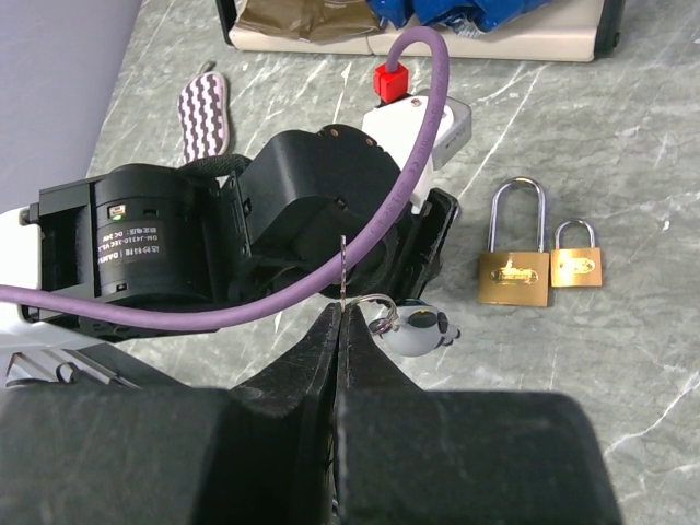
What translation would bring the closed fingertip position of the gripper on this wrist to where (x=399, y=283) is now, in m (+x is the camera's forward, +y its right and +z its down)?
(0.154, 0.035, -0.002)

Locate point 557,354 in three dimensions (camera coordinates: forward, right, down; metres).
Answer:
(0.346, 0.161, 0.077)

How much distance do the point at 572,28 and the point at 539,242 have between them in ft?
0.602

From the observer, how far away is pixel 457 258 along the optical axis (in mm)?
402

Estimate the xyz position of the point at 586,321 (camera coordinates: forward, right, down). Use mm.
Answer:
(341, 182, 48)

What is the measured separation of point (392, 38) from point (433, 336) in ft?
1.256

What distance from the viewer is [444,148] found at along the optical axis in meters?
0.269

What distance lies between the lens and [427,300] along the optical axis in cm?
40.7

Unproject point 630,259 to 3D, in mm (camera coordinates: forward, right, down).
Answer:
(334, 214, 0)

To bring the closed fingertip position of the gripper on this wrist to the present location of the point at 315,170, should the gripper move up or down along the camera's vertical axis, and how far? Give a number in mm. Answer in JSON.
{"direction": "up", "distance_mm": 56}

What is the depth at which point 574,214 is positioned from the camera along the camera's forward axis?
0.360m

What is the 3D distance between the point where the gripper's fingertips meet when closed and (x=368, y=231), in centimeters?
3.9

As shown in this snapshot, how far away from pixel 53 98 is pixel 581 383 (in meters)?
0.875

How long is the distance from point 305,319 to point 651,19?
422mm

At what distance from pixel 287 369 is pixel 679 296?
33.9cm

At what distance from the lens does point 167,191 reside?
0.204 metres

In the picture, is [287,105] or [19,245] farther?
[287,105]

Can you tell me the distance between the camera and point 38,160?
71.9 cm

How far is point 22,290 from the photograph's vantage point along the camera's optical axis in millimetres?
175

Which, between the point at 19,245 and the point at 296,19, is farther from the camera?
the point at 296,19

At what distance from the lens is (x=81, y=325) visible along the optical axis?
0.630 feet

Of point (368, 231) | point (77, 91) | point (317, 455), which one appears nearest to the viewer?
point (317, 455)

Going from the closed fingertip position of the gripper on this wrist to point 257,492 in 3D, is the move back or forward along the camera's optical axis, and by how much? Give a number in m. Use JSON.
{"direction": "back", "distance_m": 0.104}

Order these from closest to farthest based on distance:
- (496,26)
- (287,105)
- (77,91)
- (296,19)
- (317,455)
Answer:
(317,455) → (496,26) → (296,19) → (287,105) → (77,91)

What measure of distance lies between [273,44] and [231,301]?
45.8 cm

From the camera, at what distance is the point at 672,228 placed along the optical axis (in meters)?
0.325

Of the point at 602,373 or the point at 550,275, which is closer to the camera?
the point at 602,373
